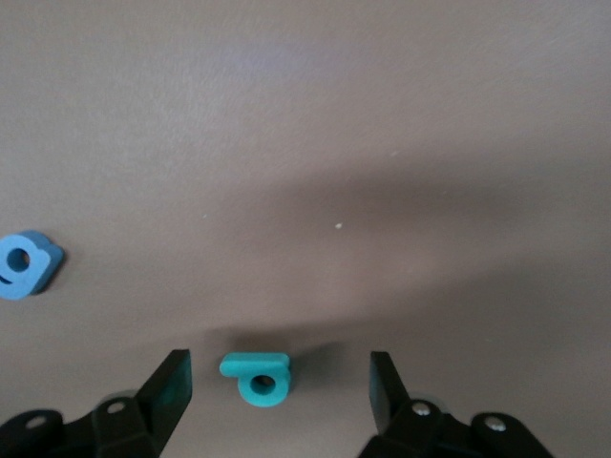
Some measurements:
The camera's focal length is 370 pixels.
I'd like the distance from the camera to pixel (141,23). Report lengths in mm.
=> 152 mm.
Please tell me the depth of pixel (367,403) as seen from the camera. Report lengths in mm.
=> Maybe 180 mm.
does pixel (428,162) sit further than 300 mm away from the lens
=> no
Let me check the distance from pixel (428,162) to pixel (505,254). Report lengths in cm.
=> Close to 5.4 cm.
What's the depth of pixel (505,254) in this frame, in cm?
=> Around 16.3 cm.
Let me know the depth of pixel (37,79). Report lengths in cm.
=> It's 15.9 cm away.
